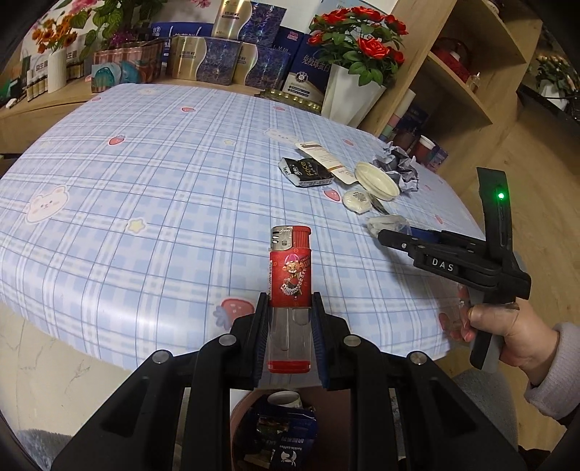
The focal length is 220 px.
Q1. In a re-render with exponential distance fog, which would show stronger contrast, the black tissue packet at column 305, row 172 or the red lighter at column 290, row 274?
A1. the red lighter

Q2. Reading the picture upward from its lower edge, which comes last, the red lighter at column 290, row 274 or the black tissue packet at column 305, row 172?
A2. the black tissue packet

